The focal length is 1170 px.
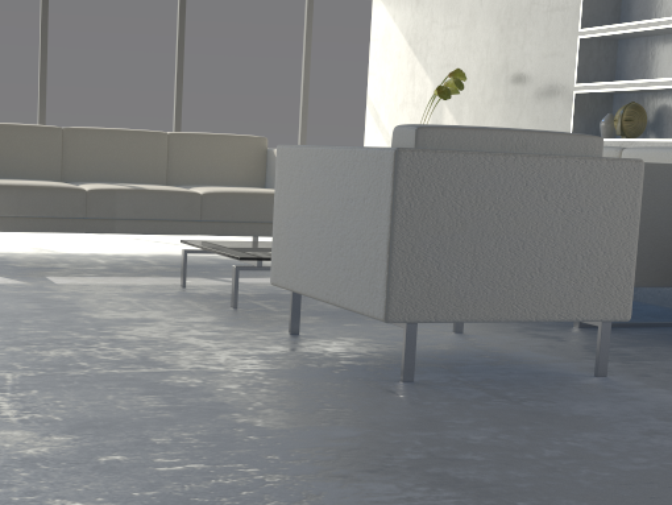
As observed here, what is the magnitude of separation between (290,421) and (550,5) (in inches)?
152

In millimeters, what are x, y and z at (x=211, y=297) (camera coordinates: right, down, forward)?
(-484, 174, 4518)

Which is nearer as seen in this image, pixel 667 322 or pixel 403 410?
pixel 403 410

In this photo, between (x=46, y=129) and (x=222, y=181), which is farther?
(x=222, y=181)

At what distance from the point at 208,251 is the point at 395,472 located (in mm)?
2485

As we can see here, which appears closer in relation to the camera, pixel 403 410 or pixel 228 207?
pixel 403 410

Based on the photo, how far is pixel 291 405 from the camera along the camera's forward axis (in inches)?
104

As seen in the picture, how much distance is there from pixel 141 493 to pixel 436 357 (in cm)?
165

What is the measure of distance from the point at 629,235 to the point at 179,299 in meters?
1.80

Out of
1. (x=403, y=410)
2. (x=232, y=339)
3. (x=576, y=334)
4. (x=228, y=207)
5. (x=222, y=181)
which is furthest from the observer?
(x=222, y=181)

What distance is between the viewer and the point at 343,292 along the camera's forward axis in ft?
10.4

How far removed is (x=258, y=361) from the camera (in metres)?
3.18

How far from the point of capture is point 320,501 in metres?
1.92

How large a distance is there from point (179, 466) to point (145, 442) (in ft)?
0.58

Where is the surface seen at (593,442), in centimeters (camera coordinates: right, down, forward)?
(53, 40, 248)

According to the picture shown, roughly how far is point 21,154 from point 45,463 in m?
4.06

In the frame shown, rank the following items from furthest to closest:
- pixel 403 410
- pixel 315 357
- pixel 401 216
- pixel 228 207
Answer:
pixel 228 207, pixel 315 357, pixel 401 216, pixel 403 410

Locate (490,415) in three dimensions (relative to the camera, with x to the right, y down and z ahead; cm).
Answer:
(35, 37, 268)

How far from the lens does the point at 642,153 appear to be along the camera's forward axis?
485 centimetres

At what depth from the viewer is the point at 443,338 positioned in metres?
3.81

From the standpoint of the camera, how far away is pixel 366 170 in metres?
3.06

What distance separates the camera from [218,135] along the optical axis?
6.28 metres

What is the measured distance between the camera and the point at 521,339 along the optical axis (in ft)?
12.7
